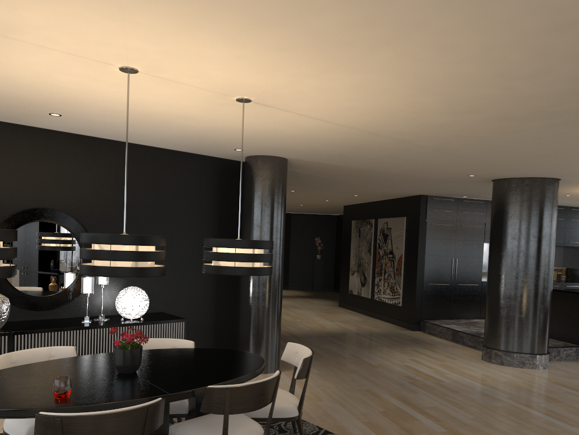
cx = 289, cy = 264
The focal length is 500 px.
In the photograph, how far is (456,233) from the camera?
10.2 meters

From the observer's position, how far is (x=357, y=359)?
24.0 feet

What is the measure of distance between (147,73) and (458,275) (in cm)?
842

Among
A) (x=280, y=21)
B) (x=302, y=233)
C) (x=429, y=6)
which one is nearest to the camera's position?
(x=429, y=6)

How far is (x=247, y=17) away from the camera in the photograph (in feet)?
7.85

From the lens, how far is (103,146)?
5.51 m

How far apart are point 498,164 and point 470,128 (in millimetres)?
2031

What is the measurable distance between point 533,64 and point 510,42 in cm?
38

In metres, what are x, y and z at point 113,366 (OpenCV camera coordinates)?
(-1.21, 0.69, 3.45)

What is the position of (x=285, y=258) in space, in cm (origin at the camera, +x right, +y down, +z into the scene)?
(-13, -24, 1776)

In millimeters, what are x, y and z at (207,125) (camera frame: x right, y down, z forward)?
(-773, -1314, 4693)

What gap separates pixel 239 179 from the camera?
264 inches

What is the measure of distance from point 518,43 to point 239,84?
1.75 m

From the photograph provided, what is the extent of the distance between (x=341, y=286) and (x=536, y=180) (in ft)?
22.8

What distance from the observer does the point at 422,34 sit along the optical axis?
2.51 metres

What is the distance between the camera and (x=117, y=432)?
2499mm

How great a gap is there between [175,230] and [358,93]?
10.9ft

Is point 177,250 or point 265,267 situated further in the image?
point 177,250

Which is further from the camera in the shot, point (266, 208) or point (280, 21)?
point (266, 208)

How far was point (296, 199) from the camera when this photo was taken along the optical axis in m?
12.1

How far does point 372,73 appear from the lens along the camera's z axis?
10.2 feet

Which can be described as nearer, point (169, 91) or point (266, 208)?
point (169, 91)

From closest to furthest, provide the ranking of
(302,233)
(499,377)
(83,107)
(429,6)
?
(429,6), (83,107), (499,377), (302,233)
